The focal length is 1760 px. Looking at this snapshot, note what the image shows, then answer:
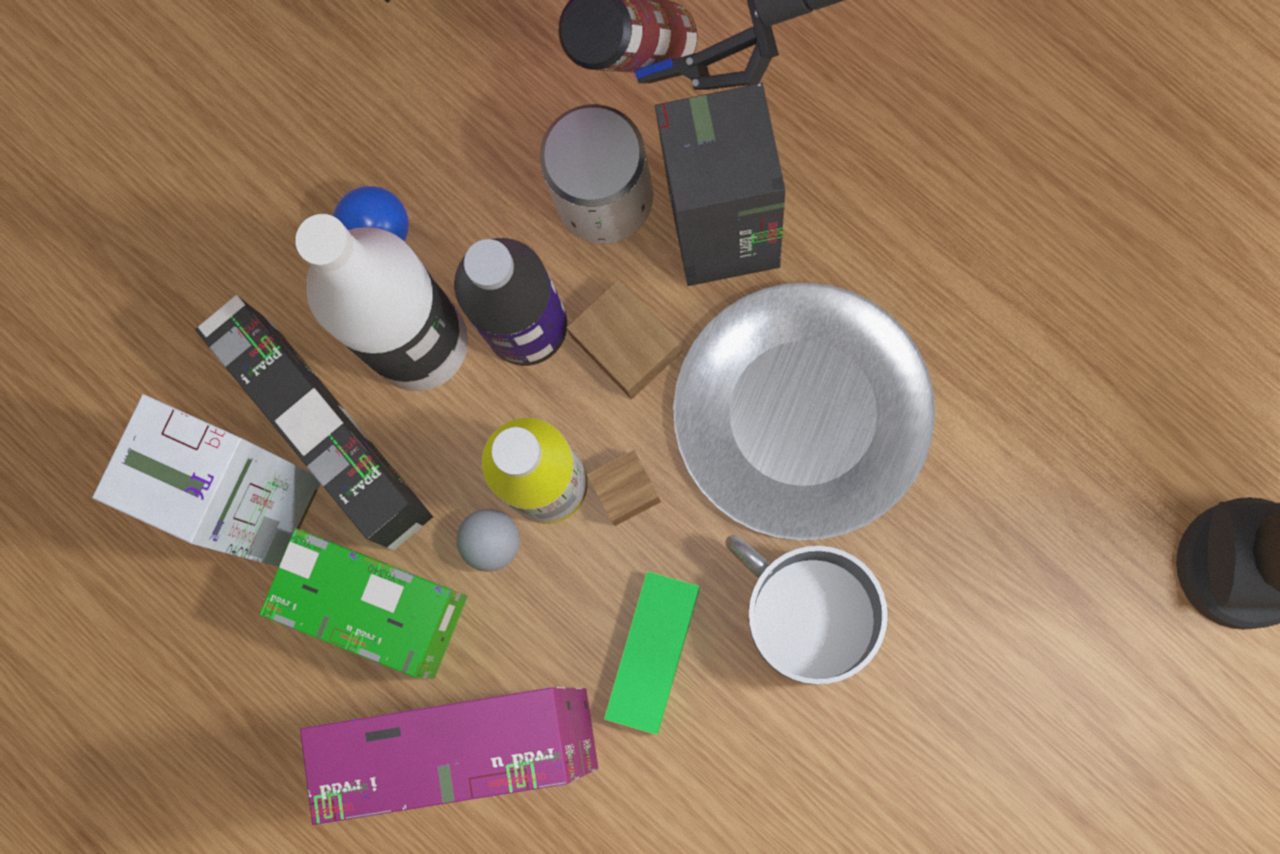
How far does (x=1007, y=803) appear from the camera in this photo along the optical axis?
4.083ft

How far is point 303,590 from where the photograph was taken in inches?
48.07

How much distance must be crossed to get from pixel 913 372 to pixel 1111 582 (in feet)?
0.677

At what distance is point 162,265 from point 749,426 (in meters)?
0.464

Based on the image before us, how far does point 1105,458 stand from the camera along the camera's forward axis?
4.188 feet

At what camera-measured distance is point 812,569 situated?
1.274 metres

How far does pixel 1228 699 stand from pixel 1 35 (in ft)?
3.450

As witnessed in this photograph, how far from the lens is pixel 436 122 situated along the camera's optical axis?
1.346 meters

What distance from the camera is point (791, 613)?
1270 mm

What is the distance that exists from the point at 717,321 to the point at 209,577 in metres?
0.421

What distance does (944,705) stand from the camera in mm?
1257

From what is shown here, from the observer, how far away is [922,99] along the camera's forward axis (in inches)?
52.16

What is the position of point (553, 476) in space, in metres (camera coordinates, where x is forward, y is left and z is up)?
(1.160, 0.057, -0.033)

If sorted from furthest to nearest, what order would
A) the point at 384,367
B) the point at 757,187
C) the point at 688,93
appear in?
the point at 688,93
the point at 384,367
the point at 757,187

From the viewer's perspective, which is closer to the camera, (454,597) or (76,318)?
(454,597)

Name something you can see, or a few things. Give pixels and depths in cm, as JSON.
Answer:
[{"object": "can", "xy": [597, 173], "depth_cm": 121.8}]

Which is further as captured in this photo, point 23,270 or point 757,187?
point 23,270

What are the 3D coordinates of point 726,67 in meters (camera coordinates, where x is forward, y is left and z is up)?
(1.338, -0.066, 0.273)
